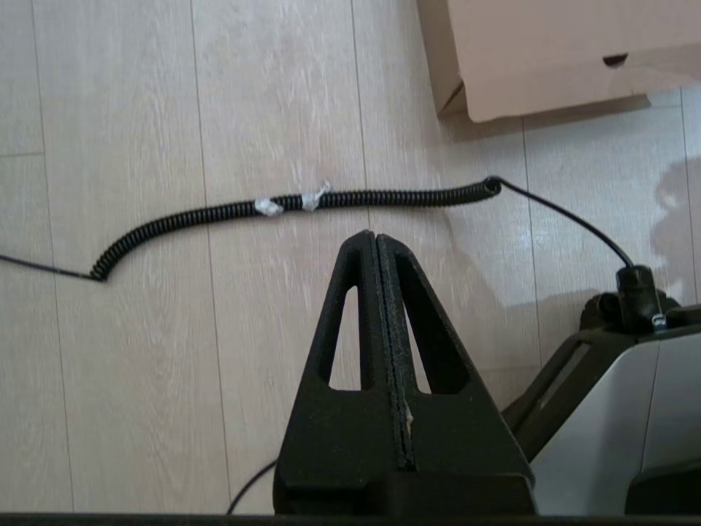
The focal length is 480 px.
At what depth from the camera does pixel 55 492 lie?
0.600 meters

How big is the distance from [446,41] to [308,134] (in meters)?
0.196

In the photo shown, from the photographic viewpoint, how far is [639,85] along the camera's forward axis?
49.3 centimetres

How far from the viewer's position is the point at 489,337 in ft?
2.011

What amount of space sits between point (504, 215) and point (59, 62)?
60.4 centimetres

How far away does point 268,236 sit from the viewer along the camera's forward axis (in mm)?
605

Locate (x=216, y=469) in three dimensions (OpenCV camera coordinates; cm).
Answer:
(-17.5, 26.9, 60.5)

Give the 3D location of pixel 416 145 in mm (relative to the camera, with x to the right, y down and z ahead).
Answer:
(83, -150, 610)

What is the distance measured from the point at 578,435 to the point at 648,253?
365 millimetres

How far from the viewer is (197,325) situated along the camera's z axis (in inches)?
23.76

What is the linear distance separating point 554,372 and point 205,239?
42.8cm

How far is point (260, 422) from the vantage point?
1.990 ft

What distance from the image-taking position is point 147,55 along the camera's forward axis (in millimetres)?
597

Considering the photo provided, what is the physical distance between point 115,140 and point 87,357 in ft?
0.930

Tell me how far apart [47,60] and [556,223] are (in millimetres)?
686

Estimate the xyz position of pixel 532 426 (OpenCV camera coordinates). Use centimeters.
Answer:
(14.5, 13.0, 38.0)

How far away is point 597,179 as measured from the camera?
2.019 feet

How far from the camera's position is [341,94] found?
0.606 metres
